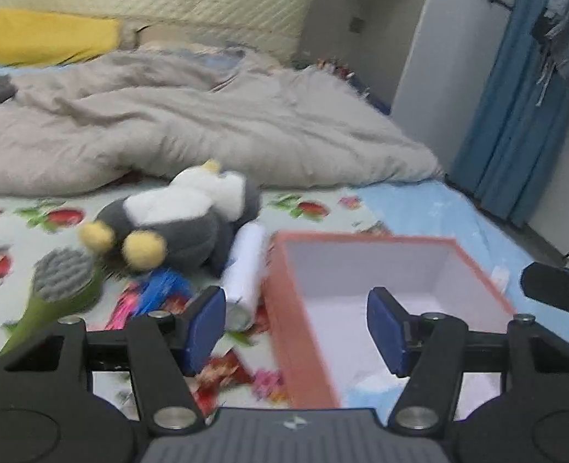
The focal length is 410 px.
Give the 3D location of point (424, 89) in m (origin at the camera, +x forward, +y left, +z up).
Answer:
(2.084, -0.775, 0.781)

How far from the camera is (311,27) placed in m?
2.06

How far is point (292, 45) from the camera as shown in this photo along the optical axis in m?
2.06

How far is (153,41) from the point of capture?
63.72 inches

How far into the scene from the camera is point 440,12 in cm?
180.7

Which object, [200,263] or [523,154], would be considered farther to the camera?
[523,154]

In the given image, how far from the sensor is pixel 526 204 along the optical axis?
2.23m

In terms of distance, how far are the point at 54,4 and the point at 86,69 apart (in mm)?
853

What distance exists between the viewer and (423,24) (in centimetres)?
181.6

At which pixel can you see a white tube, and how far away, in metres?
(247, 274), 0.573 metres

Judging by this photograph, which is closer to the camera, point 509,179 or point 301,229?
point 301,229

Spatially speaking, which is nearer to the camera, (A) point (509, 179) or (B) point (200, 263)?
(B) point (200, 263)

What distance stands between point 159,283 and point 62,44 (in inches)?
56.68

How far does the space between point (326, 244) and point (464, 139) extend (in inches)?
90.20

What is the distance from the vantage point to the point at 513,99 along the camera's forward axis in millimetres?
2169

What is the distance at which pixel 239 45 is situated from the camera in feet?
6.19

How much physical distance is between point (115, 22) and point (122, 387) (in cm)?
172.3

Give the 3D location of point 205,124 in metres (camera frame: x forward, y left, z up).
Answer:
(0.884, 0.178, 0.238)

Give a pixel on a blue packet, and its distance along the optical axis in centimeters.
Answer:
[156,290], 48.2 centimeters
